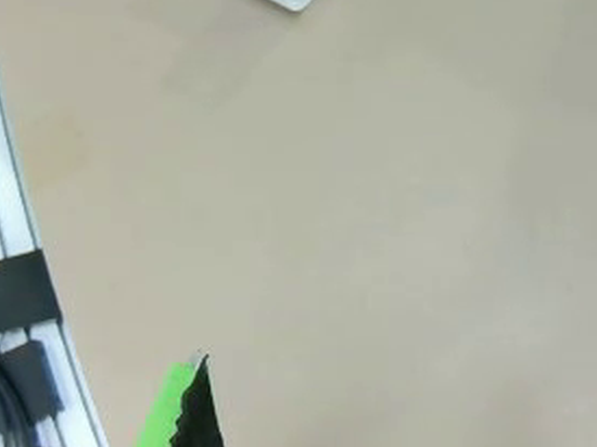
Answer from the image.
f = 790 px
In the real scene, the spot at x=376, y=70 and the spot at x=116, y=120 are separated by 168 mm, point to point.
Judging by eye, the spot at x=396, y=100 is 459 mm from the camera.
In camera coordinates, the spot at x=133, y=426 has a depth of 435 mm.
The depth of the spot at x=376, y=70 is 466 mm.
The spot at x=463, y=341 and the spot at x=357, y=346 sit about 58 mm from each other.
